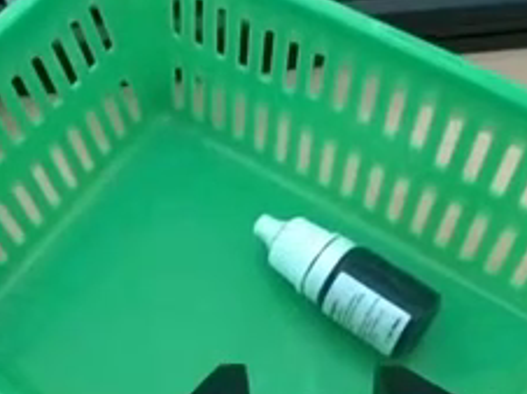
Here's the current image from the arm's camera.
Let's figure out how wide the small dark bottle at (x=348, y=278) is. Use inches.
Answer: 0.7 inches
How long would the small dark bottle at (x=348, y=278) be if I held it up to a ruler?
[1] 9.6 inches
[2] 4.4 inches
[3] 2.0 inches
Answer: [3]
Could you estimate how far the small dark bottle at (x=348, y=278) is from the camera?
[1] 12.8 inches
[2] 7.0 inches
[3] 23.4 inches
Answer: [2]
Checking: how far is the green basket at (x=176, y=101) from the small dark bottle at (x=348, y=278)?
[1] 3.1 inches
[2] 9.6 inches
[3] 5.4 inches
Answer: [1]
